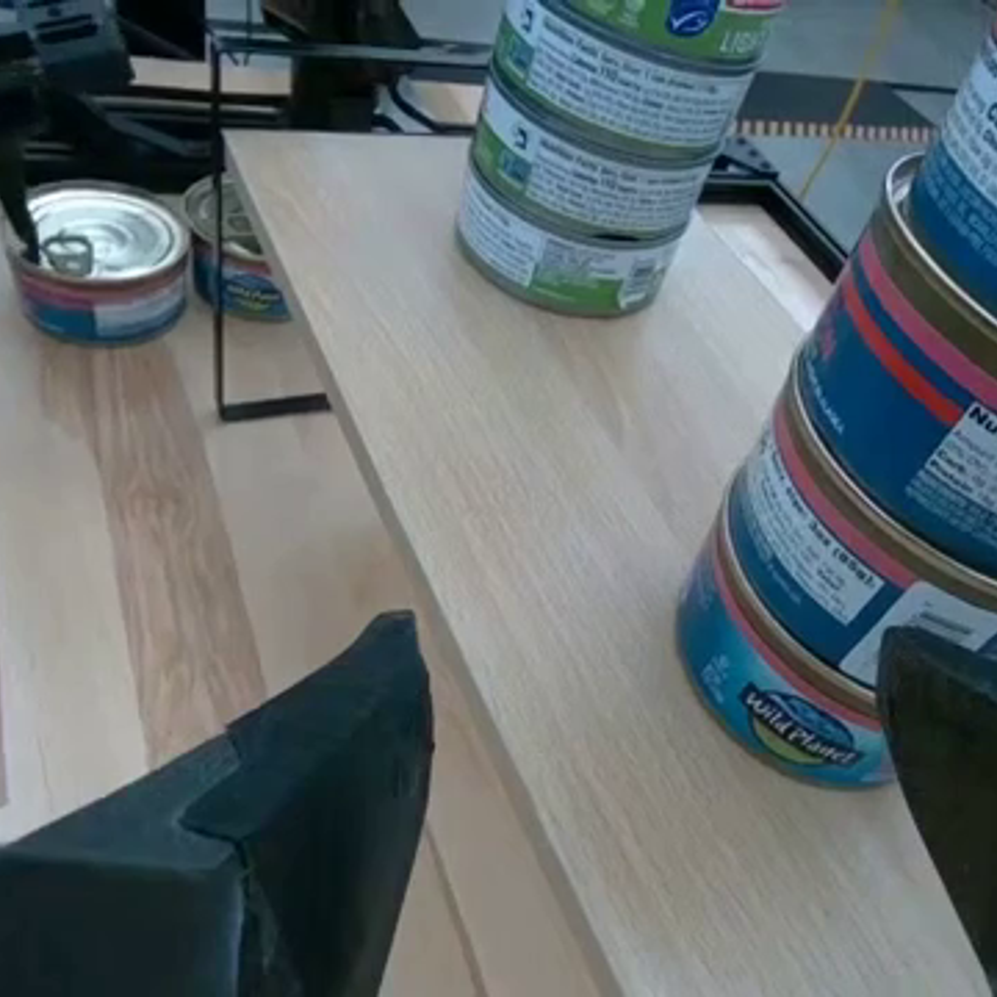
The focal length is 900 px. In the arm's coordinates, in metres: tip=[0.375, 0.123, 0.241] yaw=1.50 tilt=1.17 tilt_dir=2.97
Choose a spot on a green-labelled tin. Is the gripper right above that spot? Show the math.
Green-labelled tin: pixel (580, 275)
Where the gripper would land: below the image
Error right in the image ~ 0.006 m
Error up in the image ~ 0.217 m
Image right, in the arm's axes = (cos(yaw), sin(yaw)) = (cos(1.50), sin(1.50)) = (0.071, 0.997)
Image up, in the arm's axes = (-sin(yaw), cos(yaw)) = (-0.997, 0.071)
Move = error right * image right + error up * image up = 0.006 * (0.071, 0.997) + 0.217 * (-0.997, 0.071) = (-0.216, 0.021) m
Goal = tip + move = (0.375, 0.123) + (-0.216, 0.021) = (0.159, 0.144) m
Length of the move = sqrt((-0.216)**2 + 0.021**2) = 0.217 m
Lined up (within 0.02 m)? 0.217 >= 0.02, so no
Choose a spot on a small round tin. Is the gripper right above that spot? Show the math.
Small round tin: pixel (106, 294)
Where the gripper would land: below the image
Error right in the image ~ -0.202 m
Error up in the image ~ 0.317 m
Image right, in the arm's axes = (cos(yaw), sin(yaw)) = (cos(1.50), sin(1.50)) = (0.071, 0.997)
Image up, in the arm's axes = (-sin(yaw), cos(yaw)) = (-0.997, 0.071)
Move = error right * image right + error up * image up = -0.202 * (0.071, 0.997) + 0.317 * (-0.997, 0.071) = (-0.330, -0.179) m
Goal = tip + move = (0.375, 0.123) + (-0.330, -0.179) = (0.045, -0.056) m
Length of the move = sqrt((-0.330)**2 + (-0.179)**2) = 0.375 m
Lined up (within 0.02 m)? 0.375 >= 0.02, so no
